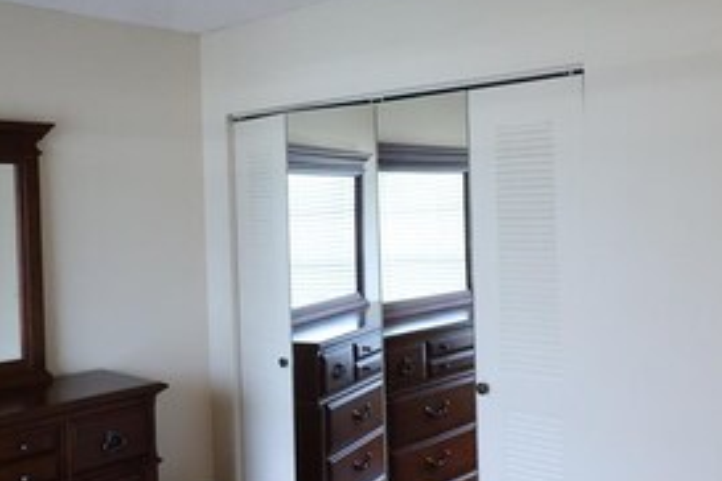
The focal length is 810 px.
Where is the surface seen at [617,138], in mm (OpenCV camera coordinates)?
(750, -296, 2292)

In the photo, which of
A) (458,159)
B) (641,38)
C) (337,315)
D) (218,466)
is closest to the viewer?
(641,38)

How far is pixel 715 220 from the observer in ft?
6.85

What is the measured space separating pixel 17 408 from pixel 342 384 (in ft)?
3.65

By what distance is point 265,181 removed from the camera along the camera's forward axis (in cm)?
351

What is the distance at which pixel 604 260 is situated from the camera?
7.67 feet

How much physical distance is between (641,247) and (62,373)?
234 cm

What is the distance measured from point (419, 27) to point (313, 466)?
1774 mm

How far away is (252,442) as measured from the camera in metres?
3.66

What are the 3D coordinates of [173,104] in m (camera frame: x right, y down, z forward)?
(-0.81, -0.60, 3.72)

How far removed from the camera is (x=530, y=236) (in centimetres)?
254

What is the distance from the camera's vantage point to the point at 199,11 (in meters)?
3.37

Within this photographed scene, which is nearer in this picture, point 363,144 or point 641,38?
point 641,38

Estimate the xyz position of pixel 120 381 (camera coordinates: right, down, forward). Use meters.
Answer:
(-0.89, 0.53, 3.21)

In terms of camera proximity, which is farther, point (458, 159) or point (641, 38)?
point (458, 159)

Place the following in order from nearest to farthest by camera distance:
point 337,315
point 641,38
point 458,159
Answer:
point 641,38 < point 458,159 < point 337,315

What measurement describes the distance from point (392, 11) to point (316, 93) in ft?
1.60

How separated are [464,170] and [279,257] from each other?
104 centimetres

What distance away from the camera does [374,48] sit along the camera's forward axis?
3.00 meters

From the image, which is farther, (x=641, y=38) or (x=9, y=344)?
(x=9, y=344)

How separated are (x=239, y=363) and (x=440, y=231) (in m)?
1.35

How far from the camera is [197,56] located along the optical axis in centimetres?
380

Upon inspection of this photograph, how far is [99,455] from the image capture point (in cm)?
300
